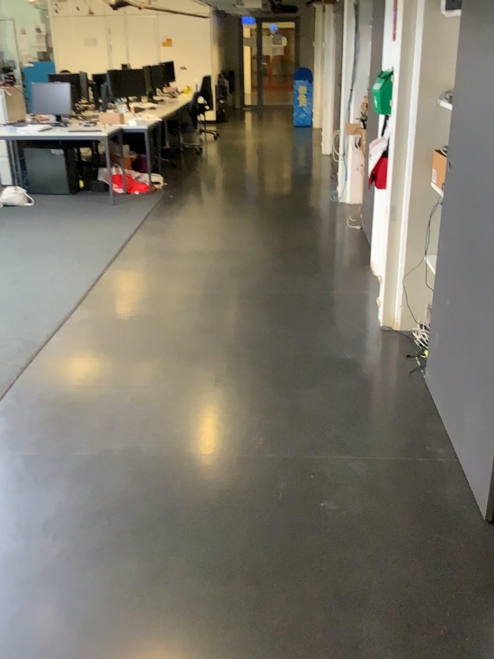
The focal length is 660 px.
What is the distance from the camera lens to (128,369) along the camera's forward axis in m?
3.42

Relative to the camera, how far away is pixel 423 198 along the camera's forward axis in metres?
3.20

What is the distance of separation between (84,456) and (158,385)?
65 centimetres

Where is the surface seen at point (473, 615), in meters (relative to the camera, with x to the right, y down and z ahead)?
(0.65, 0.82, 1.93)

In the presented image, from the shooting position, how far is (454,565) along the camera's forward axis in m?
2.11

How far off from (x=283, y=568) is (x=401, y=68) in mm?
2521

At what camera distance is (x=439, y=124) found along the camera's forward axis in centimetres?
286

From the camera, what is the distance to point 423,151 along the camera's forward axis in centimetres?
313

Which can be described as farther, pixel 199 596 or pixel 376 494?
pixel 376 494

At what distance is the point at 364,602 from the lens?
1.99m

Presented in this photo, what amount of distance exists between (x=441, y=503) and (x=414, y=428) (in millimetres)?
487

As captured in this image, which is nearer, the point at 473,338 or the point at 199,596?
the point at 199,596

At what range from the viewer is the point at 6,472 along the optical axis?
260 centimetres

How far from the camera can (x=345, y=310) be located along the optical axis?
4068mm

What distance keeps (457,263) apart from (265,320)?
1.58m

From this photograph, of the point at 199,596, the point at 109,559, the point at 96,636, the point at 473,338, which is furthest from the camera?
the point at 473,338

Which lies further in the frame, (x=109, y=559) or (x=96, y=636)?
(x=109, y=559)

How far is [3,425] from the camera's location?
115 inches

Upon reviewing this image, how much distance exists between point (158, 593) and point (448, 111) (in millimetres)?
2080

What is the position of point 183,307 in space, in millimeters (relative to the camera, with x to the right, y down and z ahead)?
(-398, -139, 4178)

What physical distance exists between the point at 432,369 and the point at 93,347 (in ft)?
5.94

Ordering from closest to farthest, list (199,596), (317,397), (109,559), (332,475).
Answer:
(199,596), (109,559), (332,475), (317,397)

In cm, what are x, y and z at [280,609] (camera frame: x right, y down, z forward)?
(10, 82, 197)
